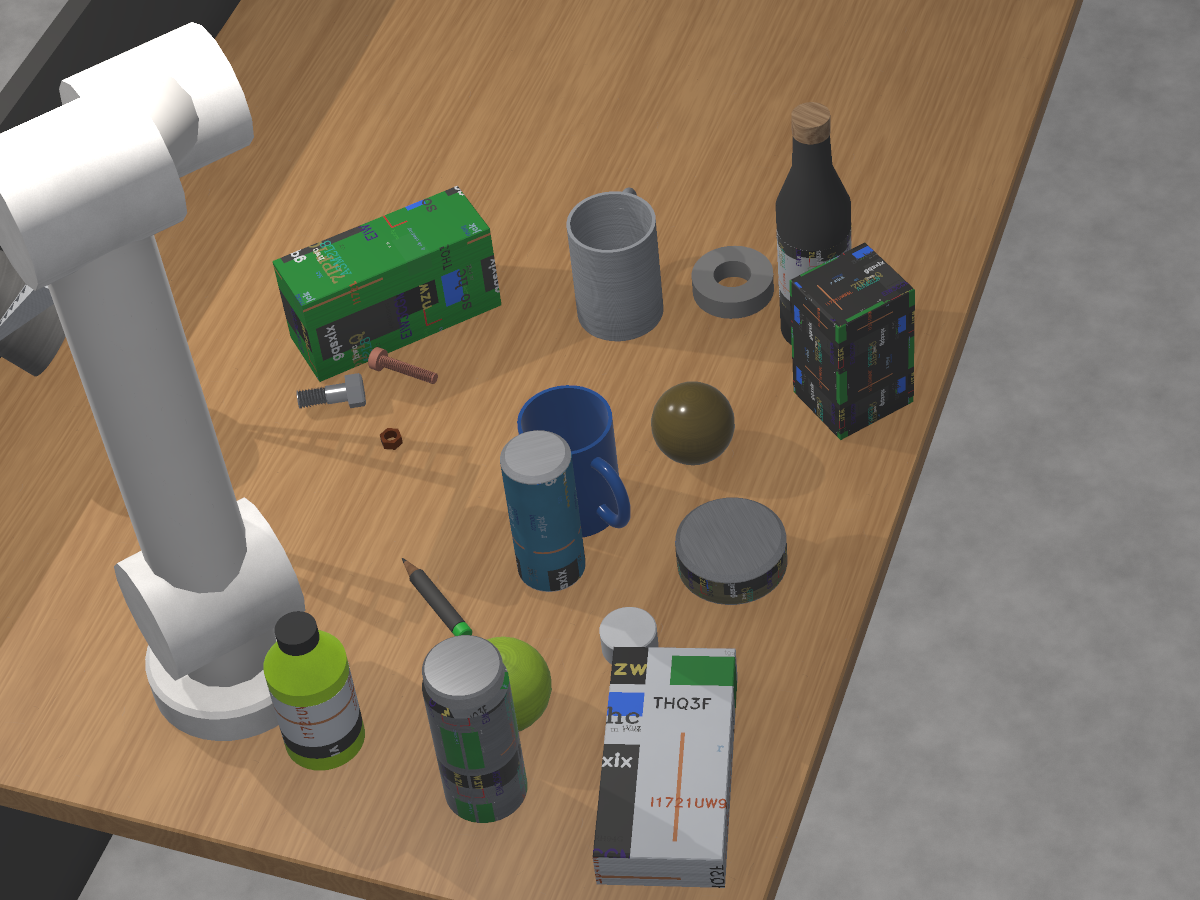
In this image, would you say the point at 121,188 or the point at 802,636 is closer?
the point at 121,188

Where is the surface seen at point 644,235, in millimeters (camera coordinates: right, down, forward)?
(37, -179, 2168)

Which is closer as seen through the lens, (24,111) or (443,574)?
(443,574)

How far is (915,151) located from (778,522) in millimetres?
477

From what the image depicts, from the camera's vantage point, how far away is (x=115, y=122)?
1599mm

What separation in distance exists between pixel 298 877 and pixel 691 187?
0.75 metres

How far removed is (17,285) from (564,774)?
23.08 inches

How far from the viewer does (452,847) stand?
185.0 cm

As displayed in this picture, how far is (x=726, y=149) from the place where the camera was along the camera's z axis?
232.8 centimetres

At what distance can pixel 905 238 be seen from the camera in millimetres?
2232

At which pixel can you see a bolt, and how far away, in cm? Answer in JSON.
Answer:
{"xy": [335, 393], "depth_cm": 213.7}

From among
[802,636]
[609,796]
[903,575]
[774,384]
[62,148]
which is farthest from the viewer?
[903,575]

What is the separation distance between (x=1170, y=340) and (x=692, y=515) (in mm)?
1141

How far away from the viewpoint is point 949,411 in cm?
291.5

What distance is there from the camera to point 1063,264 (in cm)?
305.8

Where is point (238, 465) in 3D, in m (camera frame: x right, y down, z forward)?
(-0.295, 0.013, 2.117)

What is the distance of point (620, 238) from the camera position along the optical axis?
2.19m

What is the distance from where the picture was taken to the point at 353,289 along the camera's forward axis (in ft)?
6.96
